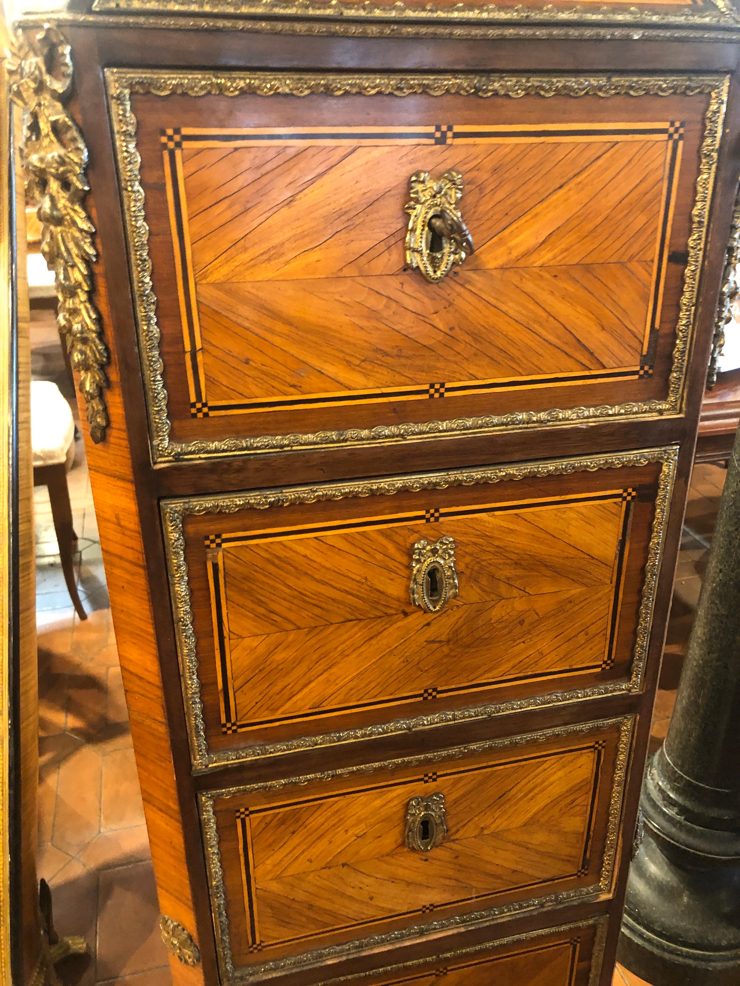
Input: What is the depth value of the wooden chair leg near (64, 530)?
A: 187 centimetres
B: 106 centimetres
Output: A
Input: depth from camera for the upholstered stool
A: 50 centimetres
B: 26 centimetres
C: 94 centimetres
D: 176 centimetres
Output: D
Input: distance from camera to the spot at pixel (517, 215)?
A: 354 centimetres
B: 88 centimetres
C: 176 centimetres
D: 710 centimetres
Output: B
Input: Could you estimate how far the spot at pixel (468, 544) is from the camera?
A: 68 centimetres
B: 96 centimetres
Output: B
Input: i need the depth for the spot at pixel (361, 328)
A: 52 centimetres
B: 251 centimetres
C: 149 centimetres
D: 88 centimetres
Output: D
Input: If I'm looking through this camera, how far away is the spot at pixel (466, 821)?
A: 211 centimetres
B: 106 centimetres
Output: B
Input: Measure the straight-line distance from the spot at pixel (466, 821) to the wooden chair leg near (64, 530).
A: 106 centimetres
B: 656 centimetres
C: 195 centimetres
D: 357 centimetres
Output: A
